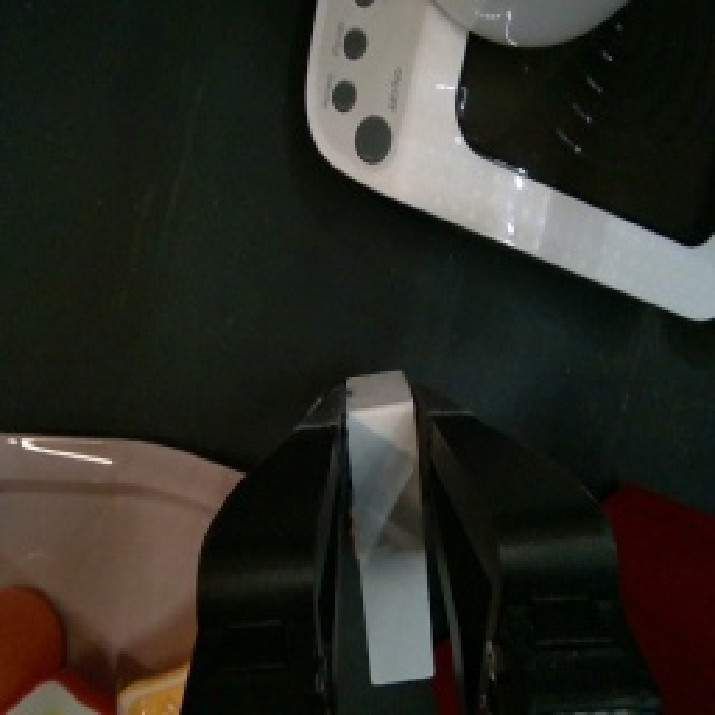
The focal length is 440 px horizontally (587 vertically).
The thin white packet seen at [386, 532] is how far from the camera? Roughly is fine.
12cm
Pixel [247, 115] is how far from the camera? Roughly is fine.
18cm
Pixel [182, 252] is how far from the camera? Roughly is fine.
18cm
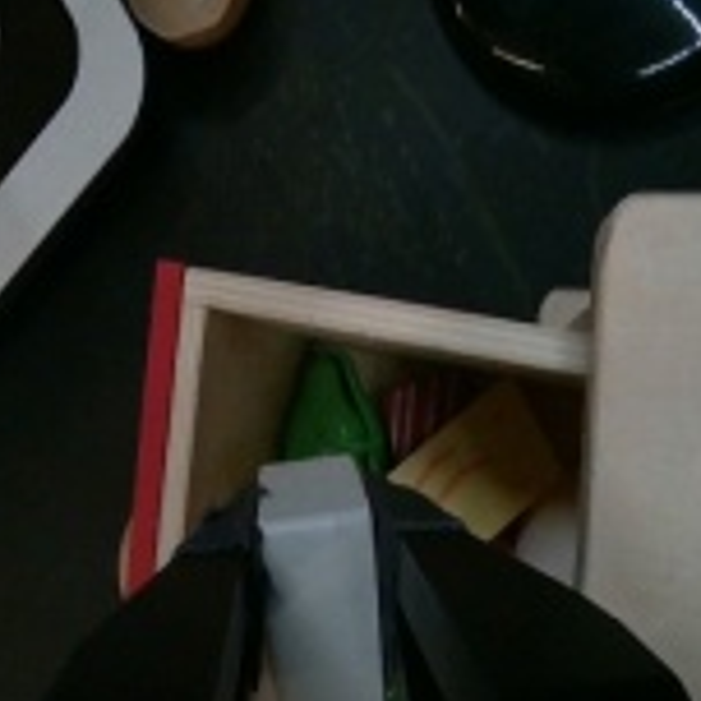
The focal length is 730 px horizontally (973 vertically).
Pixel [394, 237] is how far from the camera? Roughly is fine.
23cm
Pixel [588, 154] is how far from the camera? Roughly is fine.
23cm
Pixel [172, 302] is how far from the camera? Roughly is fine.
15cm
